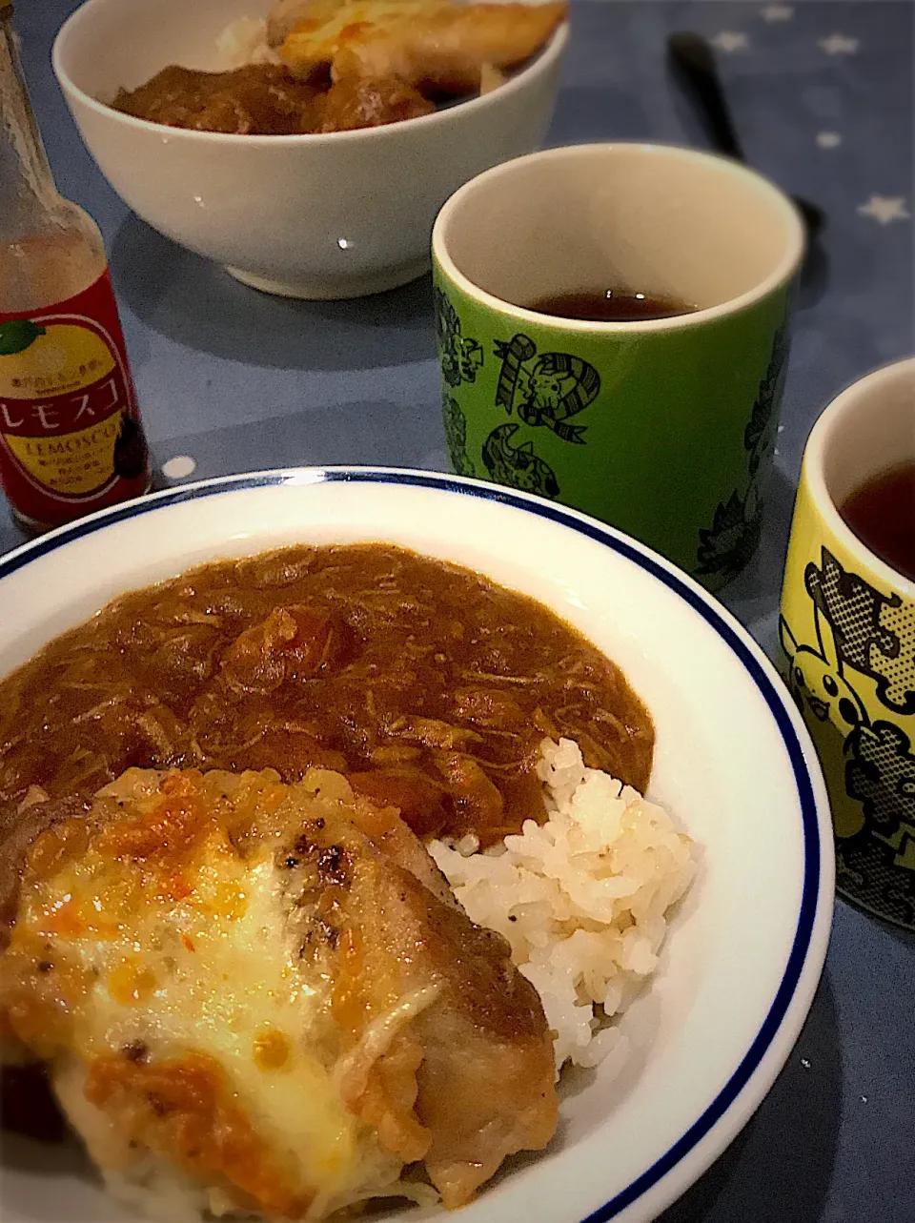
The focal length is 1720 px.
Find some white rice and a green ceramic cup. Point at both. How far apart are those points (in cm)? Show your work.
White rice: at (579, 898), depth ≈ 33.8 cm
Green ceramic cup: at (622, 378), depth ≈ 35.9 cm
Gap in the image plane ≈ 10.6 cm
Depth gap = 35.9 − 33.8 = 2.1 cm
Total distance = √(gap in the image plane² + depth gap²) = √(10.6² + 2.1²) = 10.8 cm
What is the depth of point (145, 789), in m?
0.316
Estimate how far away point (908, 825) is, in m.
0.318
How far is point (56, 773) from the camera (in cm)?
35.7
